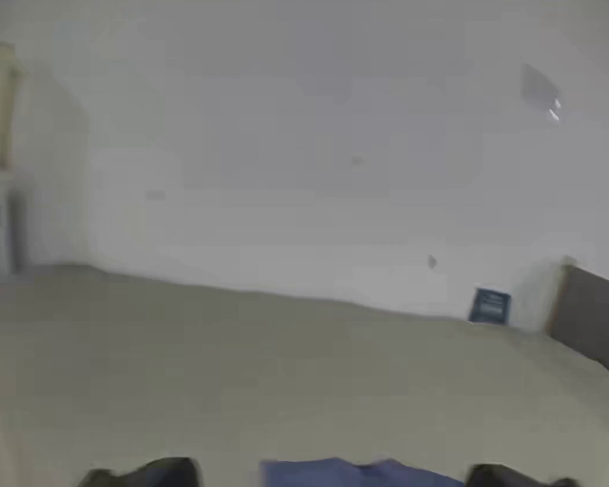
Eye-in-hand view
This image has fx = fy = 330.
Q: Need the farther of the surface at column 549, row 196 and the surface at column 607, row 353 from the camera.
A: the surface at column 549, row 196
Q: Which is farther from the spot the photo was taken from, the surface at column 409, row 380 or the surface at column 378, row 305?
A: the surface at column 378, row 305
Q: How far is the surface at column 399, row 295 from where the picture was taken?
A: 1138 mm
